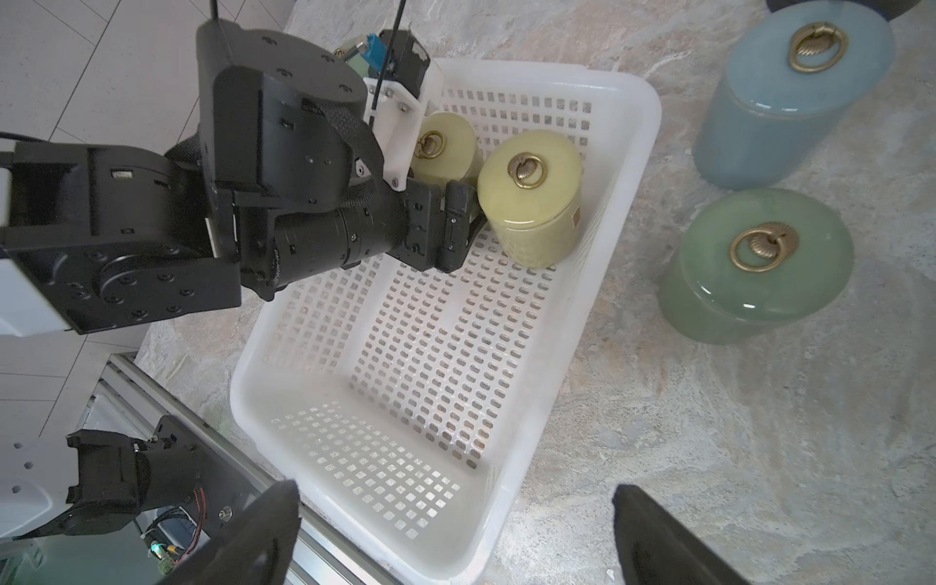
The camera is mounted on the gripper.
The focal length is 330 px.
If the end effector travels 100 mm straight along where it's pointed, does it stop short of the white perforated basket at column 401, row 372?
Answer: yes
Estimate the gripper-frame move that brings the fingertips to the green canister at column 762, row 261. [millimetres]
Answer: right by 176 mm, up by 26 mm and forward by 119 mm
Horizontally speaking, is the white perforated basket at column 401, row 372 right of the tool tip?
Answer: no
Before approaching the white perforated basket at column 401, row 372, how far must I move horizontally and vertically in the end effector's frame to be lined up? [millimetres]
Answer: left by 62 mm and down by 137 mm
